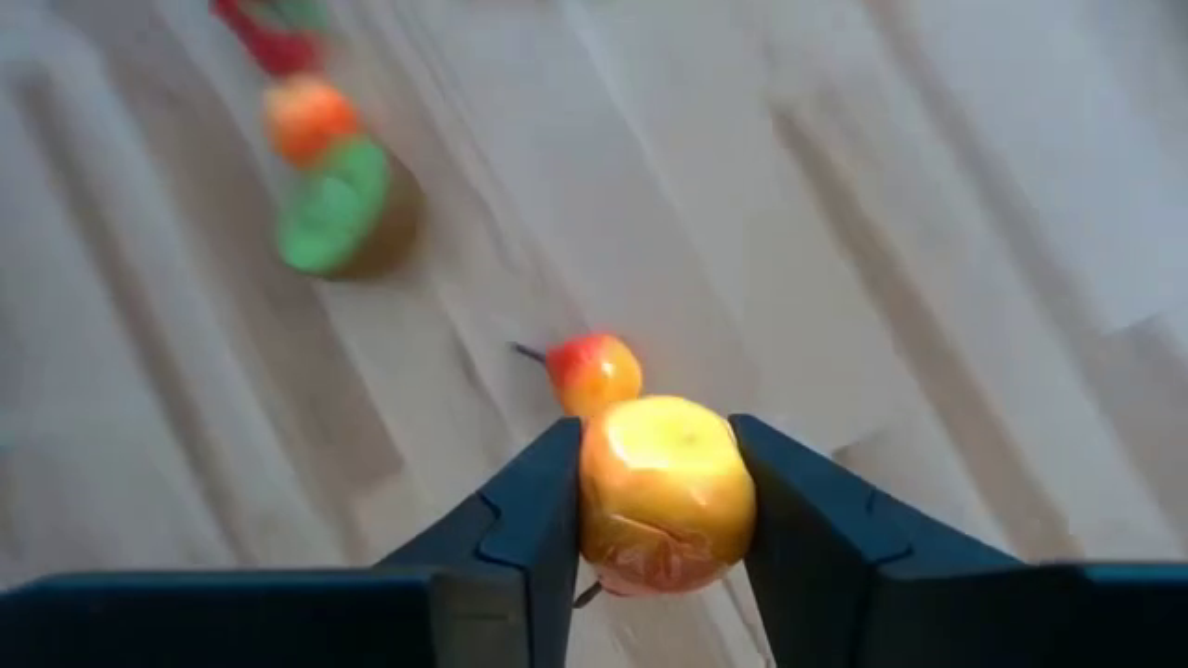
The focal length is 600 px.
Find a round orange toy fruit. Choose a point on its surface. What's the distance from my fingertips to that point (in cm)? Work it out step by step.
Where the fingertips would meet: at (663, 437), depth: about 10.9 cm
Round orange toy fruit: at (661, 470), depth: about 8.4 cm
Ahead = object depth - fingertip depth = 8.4 - 10.9 = -2.5 cm
Right of the fingertips: about -0.3 cm
Down from the fingertips: about 0.0 cm
Straight-line distance = sqrt(ahead^2 + right^2 + down^2) = sqrt((-2.5)^2 + (-0.3)^2 + 0.0^2) = 2.5 cm
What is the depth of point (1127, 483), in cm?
18.7
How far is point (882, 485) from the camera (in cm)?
20.0
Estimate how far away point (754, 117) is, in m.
0.206
